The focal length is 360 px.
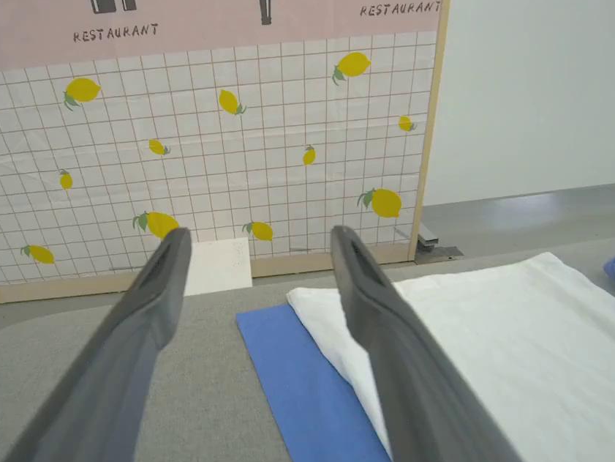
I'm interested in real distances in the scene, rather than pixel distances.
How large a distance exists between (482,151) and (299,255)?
0.665m

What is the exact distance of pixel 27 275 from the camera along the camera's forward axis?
2.930ft

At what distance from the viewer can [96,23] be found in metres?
0.631

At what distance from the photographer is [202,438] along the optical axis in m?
0.284

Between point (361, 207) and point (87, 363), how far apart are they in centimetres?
95.0

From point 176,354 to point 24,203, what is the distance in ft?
2.424

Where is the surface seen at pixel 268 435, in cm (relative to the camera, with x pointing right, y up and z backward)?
(-3.2, -16.4, -29.0)

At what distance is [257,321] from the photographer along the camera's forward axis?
402 millimetres

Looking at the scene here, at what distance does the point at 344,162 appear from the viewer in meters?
0.913

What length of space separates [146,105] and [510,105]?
1031 millimetres

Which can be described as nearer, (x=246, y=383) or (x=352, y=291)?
(x=352, y=291)

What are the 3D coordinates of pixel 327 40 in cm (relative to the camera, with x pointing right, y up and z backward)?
(4.4, 40.9, -75.9)

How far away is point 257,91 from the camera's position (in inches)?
30.53

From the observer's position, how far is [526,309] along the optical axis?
421 millimetres

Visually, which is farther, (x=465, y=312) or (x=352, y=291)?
(x=465, y=312)

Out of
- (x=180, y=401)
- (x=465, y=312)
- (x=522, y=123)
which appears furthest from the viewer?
(x=522, y=123)

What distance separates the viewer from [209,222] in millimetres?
920

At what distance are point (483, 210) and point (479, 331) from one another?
1063 millimetres

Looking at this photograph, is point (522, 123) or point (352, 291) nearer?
point (352, 291)

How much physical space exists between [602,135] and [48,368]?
5.206 ft

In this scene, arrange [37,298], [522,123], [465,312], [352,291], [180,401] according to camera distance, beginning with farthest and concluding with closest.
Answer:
[522,123] > [37,298] > [465,312] > [180,401] > [352,291]

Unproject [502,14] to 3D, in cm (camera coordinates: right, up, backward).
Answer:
(51.3, 57.3, -98.6)

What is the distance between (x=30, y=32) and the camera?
0.608m
